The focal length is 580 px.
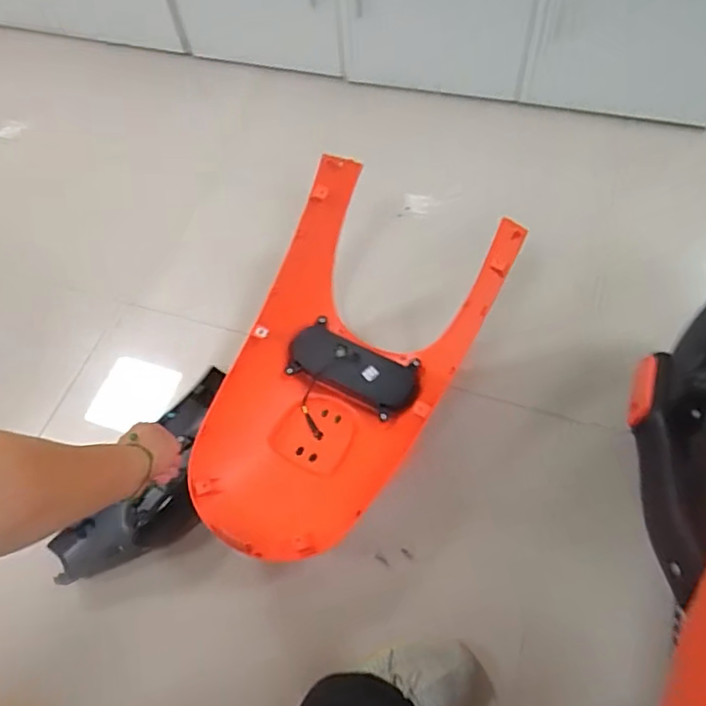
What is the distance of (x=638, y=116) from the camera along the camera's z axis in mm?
1266

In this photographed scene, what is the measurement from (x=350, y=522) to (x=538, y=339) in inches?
19.19

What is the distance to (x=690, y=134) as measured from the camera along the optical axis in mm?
1232

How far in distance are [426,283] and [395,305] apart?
0.068m

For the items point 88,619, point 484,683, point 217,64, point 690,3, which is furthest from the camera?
point 217,64

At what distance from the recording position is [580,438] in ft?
2.842

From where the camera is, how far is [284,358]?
90.6cm

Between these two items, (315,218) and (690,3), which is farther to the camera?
(690,3)

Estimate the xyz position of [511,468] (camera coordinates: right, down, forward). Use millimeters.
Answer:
(233, 170, 852)

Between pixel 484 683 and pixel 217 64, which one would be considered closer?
pixel 484 683

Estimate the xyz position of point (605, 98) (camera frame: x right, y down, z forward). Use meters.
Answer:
(0.553, -0.556, 1.262)

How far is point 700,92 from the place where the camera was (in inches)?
47.41

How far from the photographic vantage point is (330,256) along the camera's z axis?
0.909 meters

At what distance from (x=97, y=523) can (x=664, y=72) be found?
1370mm

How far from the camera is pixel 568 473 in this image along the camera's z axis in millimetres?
832

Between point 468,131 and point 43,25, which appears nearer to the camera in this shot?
point 468,131

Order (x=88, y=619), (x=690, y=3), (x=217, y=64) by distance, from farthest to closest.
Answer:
1. (x=217, y=64)
2. (x=690, y=3)
3. (x=88, y=619)

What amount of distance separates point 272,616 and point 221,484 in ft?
0.656

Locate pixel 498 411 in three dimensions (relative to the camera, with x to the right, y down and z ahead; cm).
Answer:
(23.1, 9.3, 91.9)

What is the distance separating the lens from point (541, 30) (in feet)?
3.947

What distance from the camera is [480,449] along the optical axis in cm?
87.7

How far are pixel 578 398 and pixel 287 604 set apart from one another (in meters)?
0.536

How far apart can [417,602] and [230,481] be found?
306 millimetres
